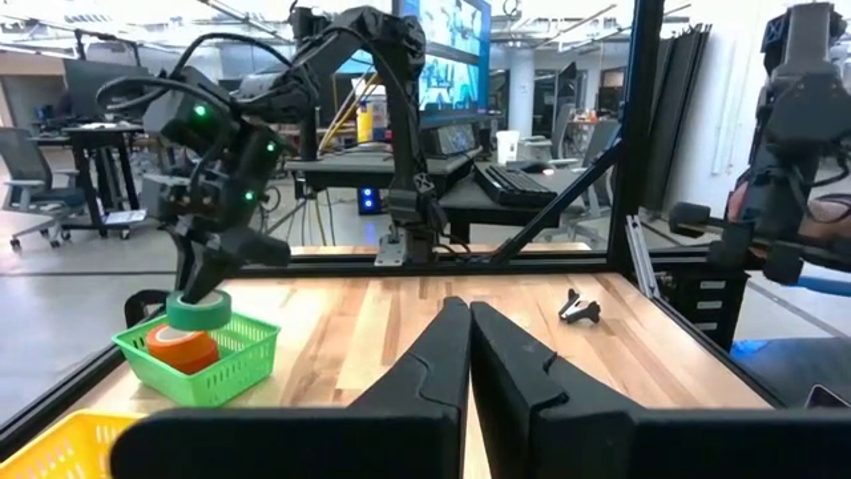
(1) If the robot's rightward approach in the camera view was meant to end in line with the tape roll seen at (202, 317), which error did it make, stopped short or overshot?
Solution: Overshot.
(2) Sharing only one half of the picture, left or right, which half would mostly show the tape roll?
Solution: Left.
